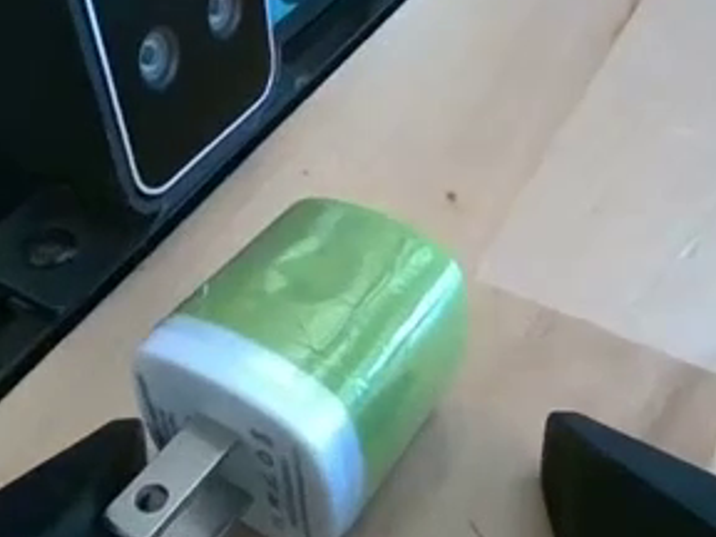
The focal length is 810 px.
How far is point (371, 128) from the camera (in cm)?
14.8
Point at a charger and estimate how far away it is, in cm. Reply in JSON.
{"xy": [299, 361], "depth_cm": 8.1}
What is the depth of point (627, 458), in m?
0.089
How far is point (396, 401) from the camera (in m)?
0.086
